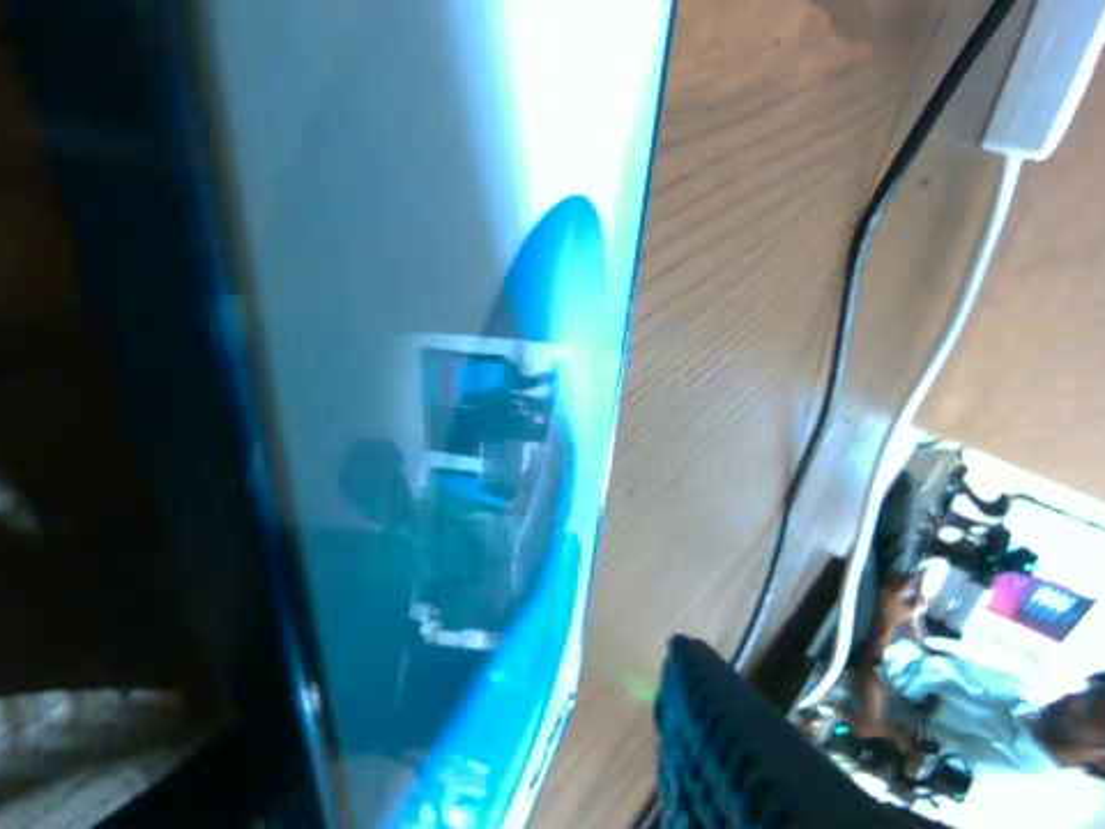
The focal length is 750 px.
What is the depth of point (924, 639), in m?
2.051
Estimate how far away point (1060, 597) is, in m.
2.335
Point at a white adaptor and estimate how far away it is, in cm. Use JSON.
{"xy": [1060, 42], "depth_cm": 29.7}
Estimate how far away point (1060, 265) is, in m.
0.708
